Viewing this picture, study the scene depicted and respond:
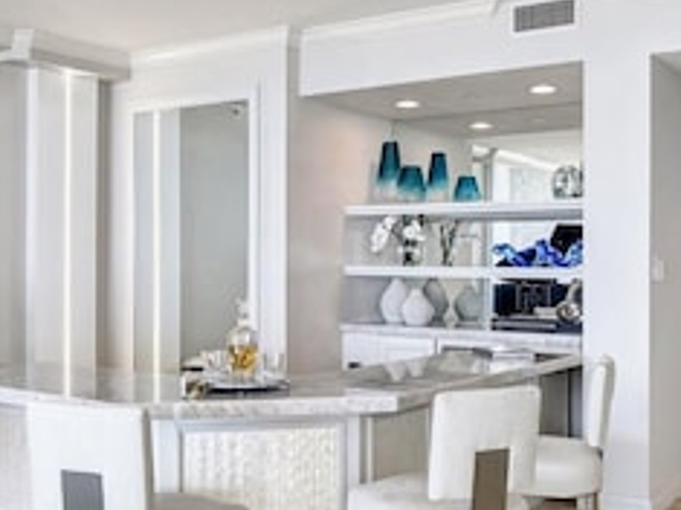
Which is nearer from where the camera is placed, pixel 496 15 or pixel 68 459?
pixel 68 459

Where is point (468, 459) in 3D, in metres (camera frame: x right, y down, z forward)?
(0.43, 0.68, 2.92)

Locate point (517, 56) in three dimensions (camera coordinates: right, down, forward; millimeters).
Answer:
(1013, -1108, 5104)

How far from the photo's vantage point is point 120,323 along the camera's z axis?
6.69 metres

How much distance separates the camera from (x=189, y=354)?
6384 mm

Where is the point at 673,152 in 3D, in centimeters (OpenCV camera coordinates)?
(191, -58, 505)

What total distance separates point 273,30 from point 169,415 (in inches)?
131

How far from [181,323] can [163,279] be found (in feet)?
1.13

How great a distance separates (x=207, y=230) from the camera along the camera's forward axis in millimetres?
6358

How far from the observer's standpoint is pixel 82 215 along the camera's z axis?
658cm

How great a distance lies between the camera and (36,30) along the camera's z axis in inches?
239

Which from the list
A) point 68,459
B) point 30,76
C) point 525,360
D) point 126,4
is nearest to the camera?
point 68,459

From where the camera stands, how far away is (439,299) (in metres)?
6.08

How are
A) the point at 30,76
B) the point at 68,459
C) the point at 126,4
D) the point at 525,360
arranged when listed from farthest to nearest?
1. the point at 30,76
2. the point at 126,4
3. the point at 525,360
4. the point at 68,459

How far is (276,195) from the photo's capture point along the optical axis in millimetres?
5860

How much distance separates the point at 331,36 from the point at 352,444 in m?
3.14

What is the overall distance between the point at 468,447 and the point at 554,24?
289cm

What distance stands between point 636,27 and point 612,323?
155 cm

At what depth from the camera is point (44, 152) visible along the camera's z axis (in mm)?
6395

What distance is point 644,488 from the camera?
458 cm

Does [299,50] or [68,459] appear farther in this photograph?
[299,50]

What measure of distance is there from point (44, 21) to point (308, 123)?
1734 mm

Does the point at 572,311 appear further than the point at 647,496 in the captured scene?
Yes
